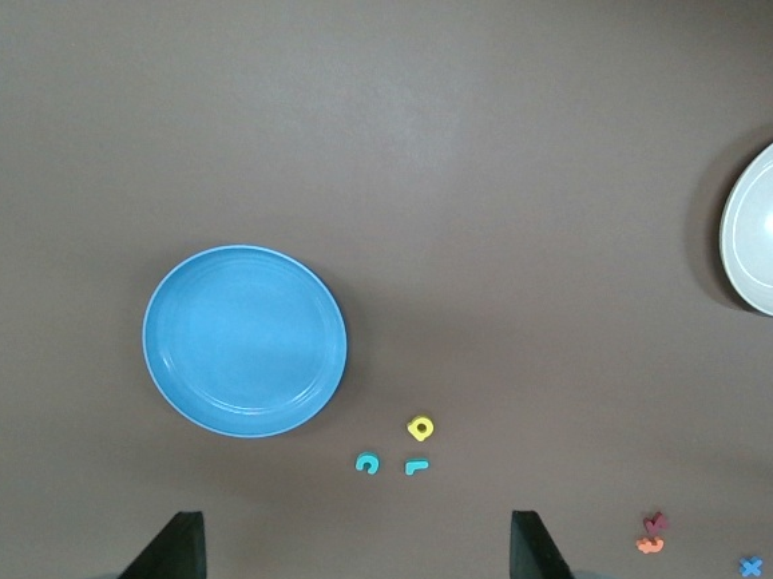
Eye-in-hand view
**What lateral and vertical jog brings the TCP onto the line toward the blue plate at pixel column 244, row 326 (millimeters)?**
140 left, then 30 up

**What is the remaining forward travel for the fingers to reach the blue plate at pixel column 244, row 326 (millimeters)?**
365

